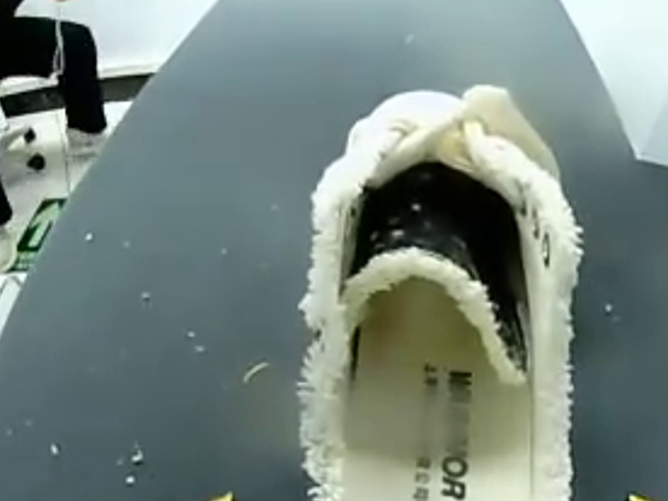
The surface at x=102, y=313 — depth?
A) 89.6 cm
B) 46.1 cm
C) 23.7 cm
C)
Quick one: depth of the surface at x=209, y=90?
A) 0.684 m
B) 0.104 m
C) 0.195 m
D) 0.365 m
D)
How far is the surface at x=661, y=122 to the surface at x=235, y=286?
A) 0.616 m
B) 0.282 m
B)
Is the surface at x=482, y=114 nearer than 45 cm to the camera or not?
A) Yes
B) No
A)
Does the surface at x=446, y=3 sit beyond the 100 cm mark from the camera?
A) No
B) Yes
A)
